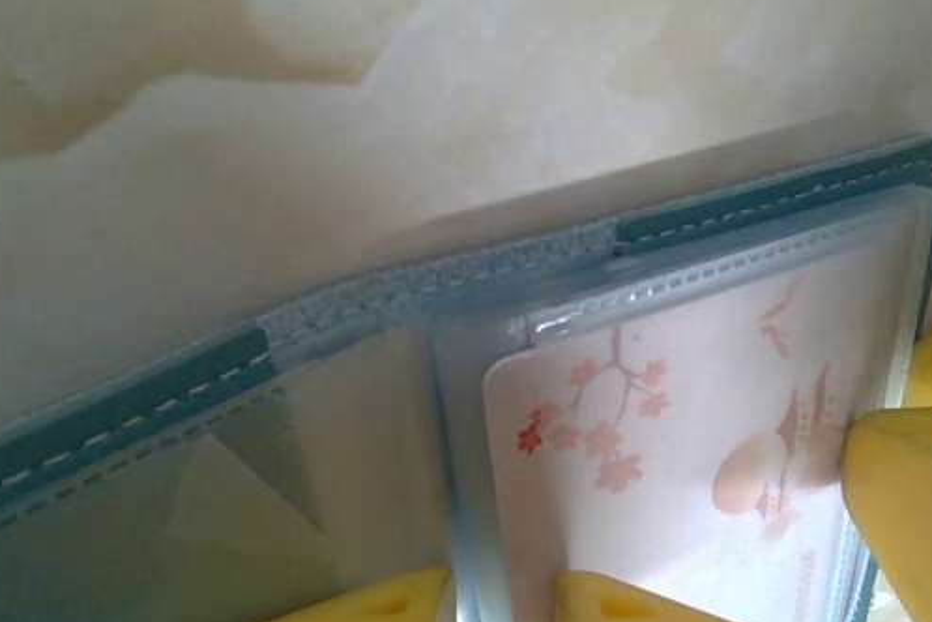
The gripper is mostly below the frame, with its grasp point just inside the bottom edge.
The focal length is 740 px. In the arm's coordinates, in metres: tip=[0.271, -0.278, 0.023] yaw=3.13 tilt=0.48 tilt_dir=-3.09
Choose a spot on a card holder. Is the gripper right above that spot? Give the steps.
Card holder: pixel (292, 461)
Going straight down, the gripper lands at: (504, 605)
Gap right in the image ≈ -0.023 m
Gap up in the image ≈ 0.026 m
Image right, in the arm's axes = (cos(yaw), sin(yaw)) = (cos(3.13), sin(3.13)) = (-1.000, 0.012)
Image up, in the arm's axes = (-sin(yaw), cos(yaw)) = (-0.012, -1.000)
Move = gap right × image right + gap up × image up = -0.023 × (-1.000, 0.012) + 0.026 × (-0.012, -1.000) = (0.023, -0.026) m
Target = tip + move = (0.271, -0.278) + (0.023, -0.026) = (0.294, -0.304) m
Length of the move = √(0.023² + (-0.026)²) = 0.035 m
Lined up (within 0.02 m)? 0.035 ≥ 0.02, so no
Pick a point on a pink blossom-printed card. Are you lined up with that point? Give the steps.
Pink blossom-printed card: pixel (667, 443)
Going straight down, the gripper lands at: (504, 605)
Gap right in the image ≈ 0.020 m
Gap up in the image ≈ 0.020 m
Image right, in the arm's axes = (cos(yaw), sin(yaw)) = (cos(3.13), sin(3.13)) = (-1.000, 0.012)
Image up, in the arm's axes = (-sin(yaw), cos(yaw)) = (-0.012, -1.000)
Move = gap right × image right + gap up × image up = 0.020 × (-1.000, 0.012) + 0.020 × (-0.012, -1.000) = (-0.020, -0.020) m
Target = tip + move = (0.271, -0.278) + (-0.020, -0.020) = (0.251, -0.298) m
Length of the move = √((-0.020)² + (-0.020)²) = 0.028 m
Lined up (within 0.02 m)? 0.028 ≥ 0.02, so no
